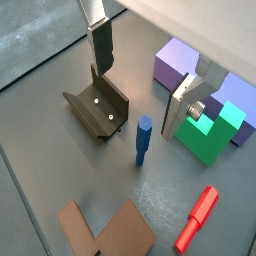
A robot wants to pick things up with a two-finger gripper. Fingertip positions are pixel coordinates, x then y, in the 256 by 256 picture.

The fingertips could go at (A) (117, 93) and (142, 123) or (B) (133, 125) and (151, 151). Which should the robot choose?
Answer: B

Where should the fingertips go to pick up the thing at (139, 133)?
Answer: [[130, 134], [157, 140]]

